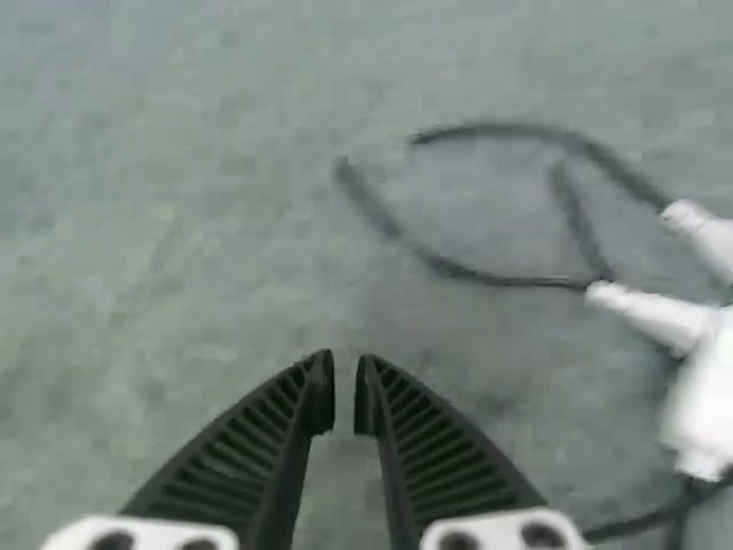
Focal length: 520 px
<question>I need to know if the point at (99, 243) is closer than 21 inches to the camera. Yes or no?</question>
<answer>yes</answer>
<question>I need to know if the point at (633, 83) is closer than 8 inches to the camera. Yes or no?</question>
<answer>no</answer>
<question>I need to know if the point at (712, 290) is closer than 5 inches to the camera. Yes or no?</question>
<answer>no</answer>
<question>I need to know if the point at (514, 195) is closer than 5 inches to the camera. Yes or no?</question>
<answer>no</answer>
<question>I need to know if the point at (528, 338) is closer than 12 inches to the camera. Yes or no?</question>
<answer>yes</answer>
